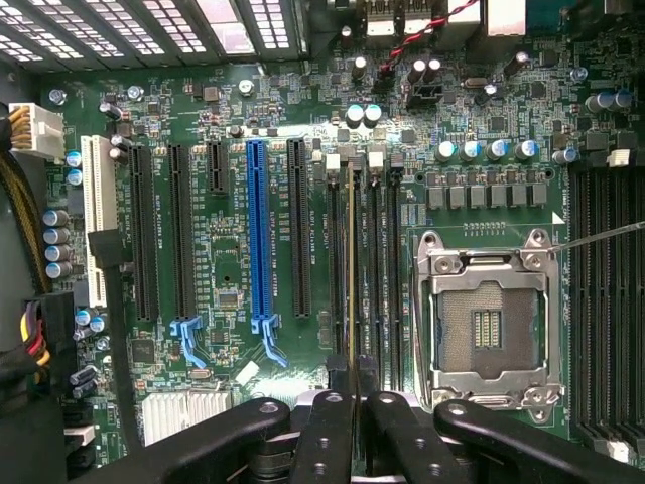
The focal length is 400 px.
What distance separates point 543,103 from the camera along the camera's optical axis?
203mm

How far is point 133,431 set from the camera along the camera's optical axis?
0.691 feet

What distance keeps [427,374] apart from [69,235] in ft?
0.669

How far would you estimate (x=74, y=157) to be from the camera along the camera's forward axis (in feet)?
0.660

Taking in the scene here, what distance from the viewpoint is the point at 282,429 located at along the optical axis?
0.314ft

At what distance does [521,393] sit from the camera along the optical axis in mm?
204

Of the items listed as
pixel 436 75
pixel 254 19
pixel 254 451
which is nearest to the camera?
pixel 254 451

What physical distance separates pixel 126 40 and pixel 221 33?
0.145 ft

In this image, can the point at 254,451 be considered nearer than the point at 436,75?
Yes

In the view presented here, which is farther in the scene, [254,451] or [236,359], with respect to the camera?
[236,359]

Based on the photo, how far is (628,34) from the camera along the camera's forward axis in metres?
0.202

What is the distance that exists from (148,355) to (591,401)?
0.237 metres

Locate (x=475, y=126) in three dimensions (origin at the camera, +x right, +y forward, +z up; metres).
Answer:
(0.079, 0.204, 0.062)

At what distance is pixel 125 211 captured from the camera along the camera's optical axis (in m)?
0.210

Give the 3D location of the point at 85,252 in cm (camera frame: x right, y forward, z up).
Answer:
(-12.7, 21.2, -0.3)

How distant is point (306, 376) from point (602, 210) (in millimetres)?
175

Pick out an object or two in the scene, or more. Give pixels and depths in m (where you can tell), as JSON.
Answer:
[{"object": "ram", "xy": [352, 251]}, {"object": "empty processor socket", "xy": [490, 327], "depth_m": 0.206}]

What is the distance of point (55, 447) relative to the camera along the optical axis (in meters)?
0.186
